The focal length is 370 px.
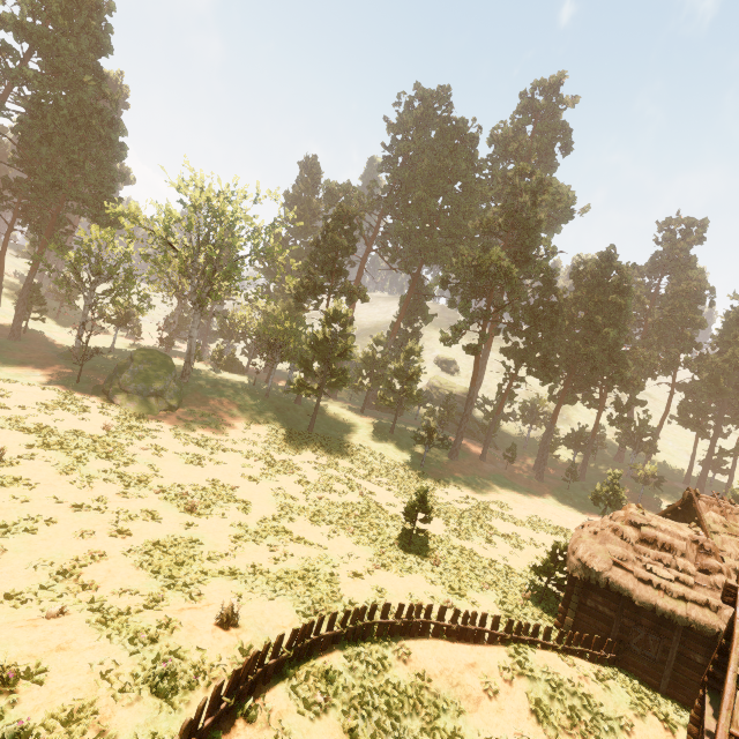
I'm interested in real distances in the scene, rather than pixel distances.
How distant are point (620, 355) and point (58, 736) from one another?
55.5 m

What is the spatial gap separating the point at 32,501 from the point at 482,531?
2565 cm

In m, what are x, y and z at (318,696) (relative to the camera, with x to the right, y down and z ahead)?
(-1.43, 9.14, 10.31)

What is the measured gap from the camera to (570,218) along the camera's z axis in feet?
182

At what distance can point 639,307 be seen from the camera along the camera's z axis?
5859 cm

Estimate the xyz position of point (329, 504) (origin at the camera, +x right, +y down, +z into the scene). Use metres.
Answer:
(-2.65, 8.97, 24.62)

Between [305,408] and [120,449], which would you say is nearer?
[120,449]

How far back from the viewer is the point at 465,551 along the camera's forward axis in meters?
22.9

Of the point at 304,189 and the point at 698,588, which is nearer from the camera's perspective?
the point at 698,588

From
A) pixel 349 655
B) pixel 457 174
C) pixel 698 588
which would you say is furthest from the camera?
pixel 457 174

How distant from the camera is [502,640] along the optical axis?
49.7ft

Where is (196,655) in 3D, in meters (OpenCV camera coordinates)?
(-4.51, 7.46, 9.65)

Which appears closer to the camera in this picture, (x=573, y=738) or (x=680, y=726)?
(x=573, y=738)

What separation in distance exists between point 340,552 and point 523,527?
58.4 feet

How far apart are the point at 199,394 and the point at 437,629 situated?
107 feet

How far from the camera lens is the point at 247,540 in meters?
17.5

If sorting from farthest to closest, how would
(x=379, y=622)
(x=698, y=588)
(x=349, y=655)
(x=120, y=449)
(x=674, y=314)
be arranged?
(x=674, y=314) > (x=120, y=449) > (x=698, y=588) > (x=379, y=622) > (x=349, y=655)

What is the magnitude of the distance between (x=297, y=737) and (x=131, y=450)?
19.7m

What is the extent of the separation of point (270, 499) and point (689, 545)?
2149 centimetres

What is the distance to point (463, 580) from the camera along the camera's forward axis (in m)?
19.2

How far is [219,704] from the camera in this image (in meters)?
8.20

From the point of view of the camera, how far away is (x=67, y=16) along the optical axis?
1396 inches

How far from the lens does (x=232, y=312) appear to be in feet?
199
